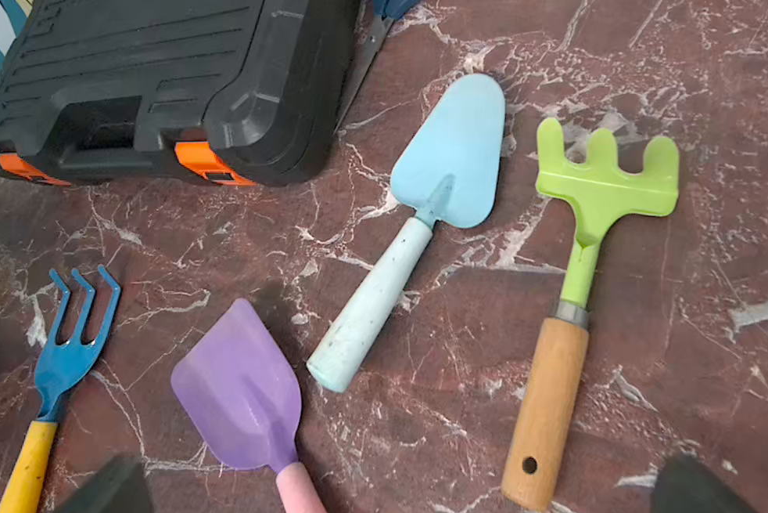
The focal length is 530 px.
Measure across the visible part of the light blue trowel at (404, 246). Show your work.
Actual size ≈ 19.0 cm
Edge pixels: (319, 382), (502, 93)
Size in pixels = sqrt((502 - 319)^2 + (382 - 93)^2) = 342 px
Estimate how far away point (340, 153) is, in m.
0.388
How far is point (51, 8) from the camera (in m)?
0.512
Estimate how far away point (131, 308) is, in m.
0.421
